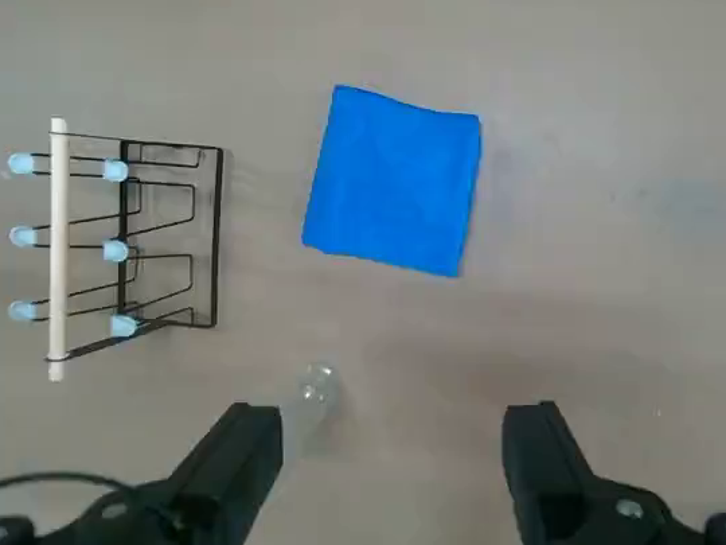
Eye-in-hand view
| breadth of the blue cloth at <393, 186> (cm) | 18 |
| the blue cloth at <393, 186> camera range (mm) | 587 |
